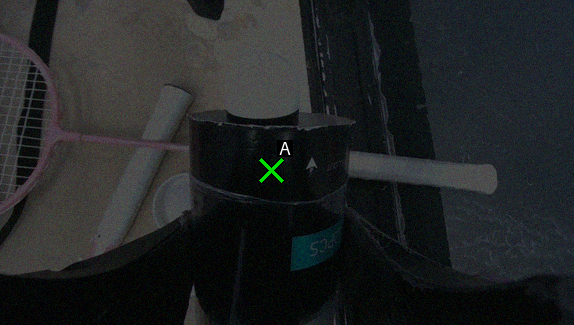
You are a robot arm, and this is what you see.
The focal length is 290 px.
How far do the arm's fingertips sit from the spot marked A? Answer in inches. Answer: 2.4 inches.
